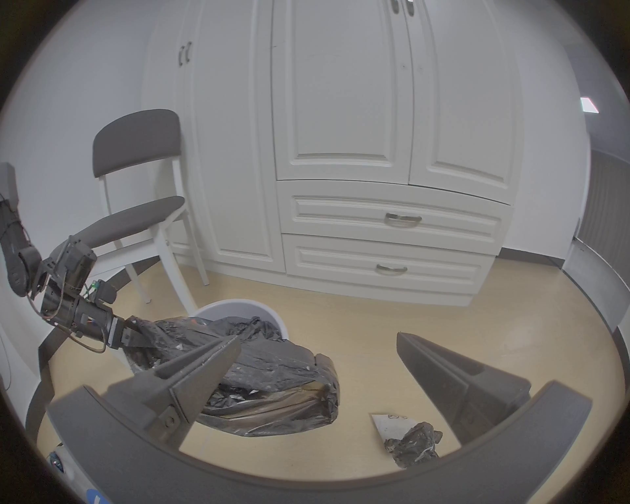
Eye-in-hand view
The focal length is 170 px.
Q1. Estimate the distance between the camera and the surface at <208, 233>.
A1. 699 mm.

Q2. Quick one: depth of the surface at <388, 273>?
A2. 579 mm.

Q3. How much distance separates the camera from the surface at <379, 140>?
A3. 393 mm.

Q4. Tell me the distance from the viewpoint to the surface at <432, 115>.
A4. 319 mm.

